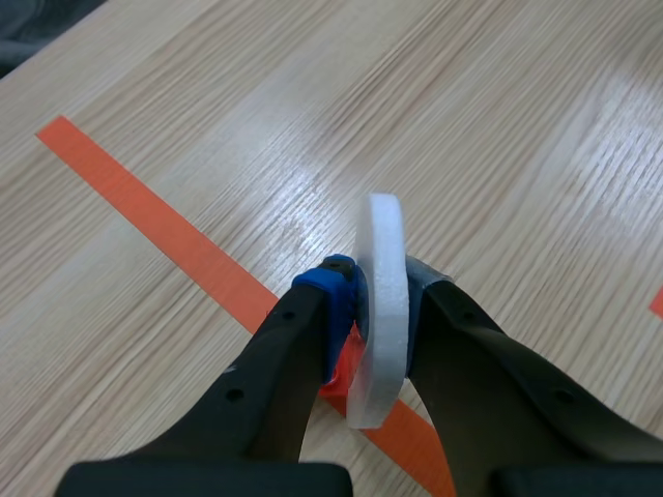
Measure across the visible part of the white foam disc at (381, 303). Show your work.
Real size ≈ 6.6 cm
Opposite edges: (375, 428), (387, 194)
Size in pixels = √((387 - 375)² + (428 - 194)²) = 234 px
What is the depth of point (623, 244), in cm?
18.6
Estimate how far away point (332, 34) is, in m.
0.26
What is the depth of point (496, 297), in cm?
18.3
